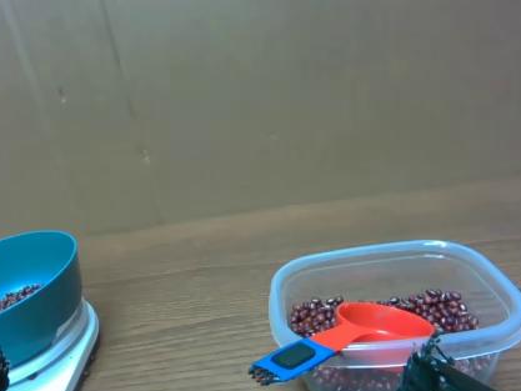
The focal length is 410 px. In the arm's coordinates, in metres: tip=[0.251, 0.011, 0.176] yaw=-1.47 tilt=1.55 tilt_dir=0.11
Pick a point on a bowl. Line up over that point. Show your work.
Bowl: at (30, 257)
Going straight down, the gripper lands: below the picture
Error right in the picture: about -0.224 m
Error up in the picture: about 0.313 m
Picture right, in the arm's axes = (cos(yaw), sin(yaw)) = (cos(-1.47), sin(-1.47)) = (0.101, -0.995)
Picture up, in the arm's axes = (-sin(yaw), cos(yaw)) = (0.995, 0.101)
Move = error right * picture right + error up * picture up = -0.224 * (0.101, -0.995) + 0.313 * (0.995, 0.101) = (0.289, 0.254) m
New position = tip + move = (0.251, 0.011) + (0.289, 0.254) = (0.540, 0.265) m
Distance to move = sqrt(0.289^2 + 0.254^2) = 0.385 m
Lined up before moving (within 0.02 m)? 0.385 >= 0.02, so no
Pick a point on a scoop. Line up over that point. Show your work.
Scoop: at (372, 322)
Going straight down, the gripper lands: below the picture
Error right in the picture: about 0.090 m
Error up in the picture: about 0.156 m
Picture right, in the arm's axes = (cos(yaw), sin(yaw)) = (cos(-1.47), sin(-1.47)) = (0.101, -0.995)
Picture up, in the arm's axes = (-sin(yaw), cos(yaw)) = (0.995, 0.101)
Move = error right * picture right + error up * picture up = 0.090 * (0.101, -0.995) + 0.156 * (0.995, 0.101) = (0.164, -0.074) m
New position = tip + move = (0.251, 0.011) + (0.164, -0.074) = (0.415, -0.063) m
Distance to move = sqrt(0.164^2 + (-0.074)^2) = 0.180 m
Lined up before moving (within 0.02 m)? 0.180 >= 0.02, so no
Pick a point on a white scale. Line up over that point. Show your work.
White scale: at (48, 379)
Going straight down, the gripper lands: below the picture
Error right in the picture: about -0.175 m
Error up in the picture: about 0.185 m
Picture right, in the arm's axes = (cos(yaw), sin(yaw)) = (cos(-1.47), sin(-1.47)) = (0.101, -0.995)
Picture up, in the arm's axes = (-sin(yaw), cos(yaw)) = (0.995, 0.101)
Move = error right * picture right + error up * picture up = -0.175 * (0.101, -0.995) + 0.185 * (0.995, 0.101) = (0.166, 0.193) m
New position = tip + move = (0.251, 0.011) + (0.166, 0.193) = (0.417, 0.204) m
Distance to move = sqrt(0.166^2 + 0.193^2) = 0.255 m
Lined up before moving (within 0.02 m)? 0.255 >= 0.02, so no
